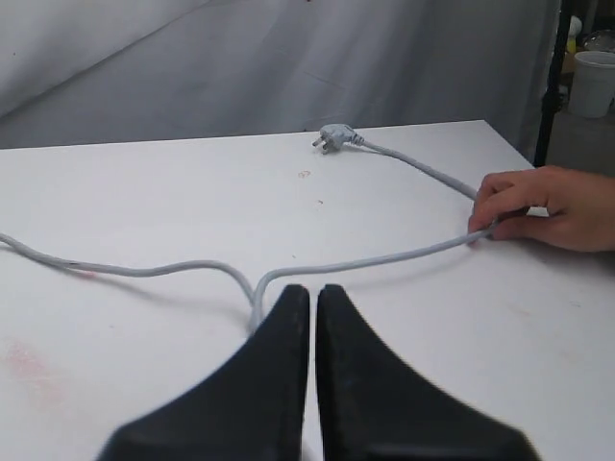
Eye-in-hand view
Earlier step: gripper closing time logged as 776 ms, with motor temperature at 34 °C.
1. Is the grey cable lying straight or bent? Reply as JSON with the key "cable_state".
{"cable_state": "bent"}
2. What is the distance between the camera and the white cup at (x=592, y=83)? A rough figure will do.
2330 millimetres
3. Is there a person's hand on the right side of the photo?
Yes, there is.
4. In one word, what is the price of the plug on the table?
Unknown
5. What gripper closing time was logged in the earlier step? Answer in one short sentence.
The logged gripper closing time was 776 ms.
